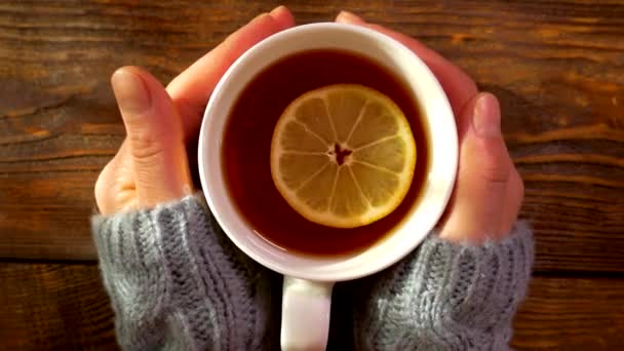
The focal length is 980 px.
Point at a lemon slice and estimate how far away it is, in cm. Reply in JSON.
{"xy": [343, 155], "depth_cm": 37.4}
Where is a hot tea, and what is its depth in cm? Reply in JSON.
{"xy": [259, 149], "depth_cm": 37.7}
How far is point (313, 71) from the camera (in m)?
0.373
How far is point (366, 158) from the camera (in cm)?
37.2
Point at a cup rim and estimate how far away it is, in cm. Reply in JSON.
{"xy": [237, 220], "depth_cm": 36.1}
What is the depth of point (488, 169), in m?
0.354
